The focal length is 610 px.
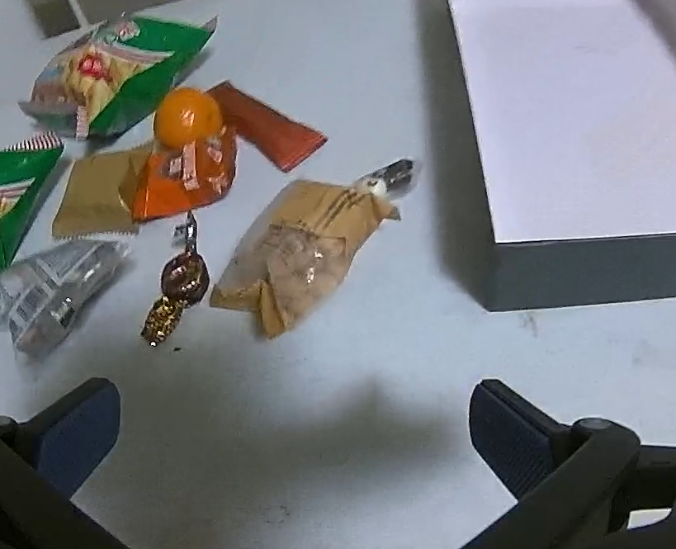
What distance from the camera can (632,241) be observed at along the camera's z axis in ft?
0.730

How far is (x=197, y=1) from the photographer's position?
21.72 inches

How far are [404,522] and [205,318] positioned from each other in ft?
0.443

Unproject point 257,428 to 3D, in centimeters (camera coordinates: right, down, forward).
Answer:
(-3.2, 6.3, 24.5)

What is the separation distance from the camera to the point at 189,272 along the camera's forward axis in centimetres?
29.3

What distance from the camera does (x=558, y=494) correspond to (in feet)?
0.242

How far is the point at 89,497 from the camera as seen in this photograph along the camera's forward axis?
0.764 ft

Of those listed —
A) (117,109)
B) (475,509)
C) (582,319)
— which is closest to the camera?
(475,509)

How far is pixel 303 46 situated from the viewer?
17.45 inches

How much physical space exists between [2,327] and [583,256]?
0.293 m

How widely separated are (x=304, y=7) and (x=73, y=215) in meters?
0.276

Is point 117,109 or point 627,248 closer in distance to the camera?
point 627,248

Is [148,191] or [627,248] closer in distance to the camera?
[627,248]

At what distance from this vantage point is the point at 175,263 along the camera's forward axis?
296 mm

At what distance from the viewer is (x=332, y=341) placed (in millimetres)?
267

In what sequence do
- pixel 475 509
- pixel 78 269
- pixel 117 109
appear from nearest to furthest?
pixel 475 509 < pixel 78 269 < pixel 117 109

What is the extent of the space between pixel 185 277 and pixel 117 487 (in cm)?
10.5

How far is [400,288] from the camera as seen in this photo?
279 millimetres

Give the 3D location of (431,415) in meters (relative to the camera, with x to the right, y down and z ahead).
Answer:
(0.037, 0.055, 0.236)

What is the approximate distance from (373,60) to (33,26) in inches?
21.88

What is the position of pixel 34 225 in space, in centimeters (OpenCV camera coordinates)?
(-19.5, -3.0, 36.5)

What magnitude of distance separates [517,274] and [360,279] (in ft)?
0.250

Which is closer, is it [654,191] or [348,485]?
[348,485]
